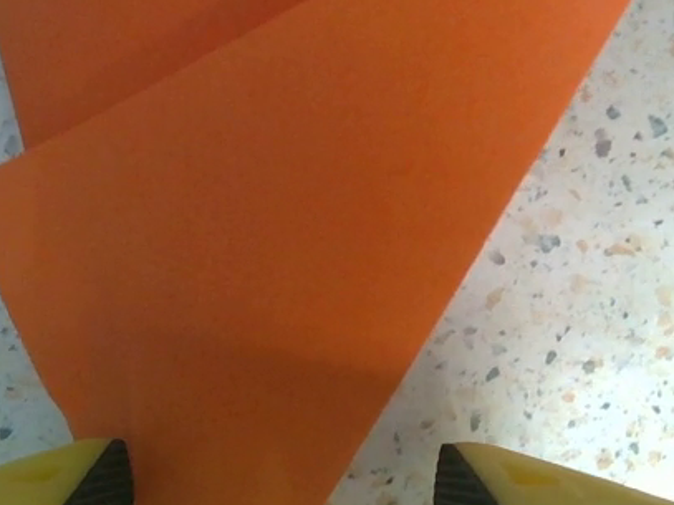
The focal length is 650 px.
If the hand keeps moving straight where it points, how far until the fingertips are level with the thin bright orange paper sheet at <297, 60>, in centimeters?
3.8 centimeters

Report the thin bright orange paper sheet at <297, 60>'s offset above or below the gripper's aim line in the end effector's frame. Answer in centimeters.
up 5.1 centimeters

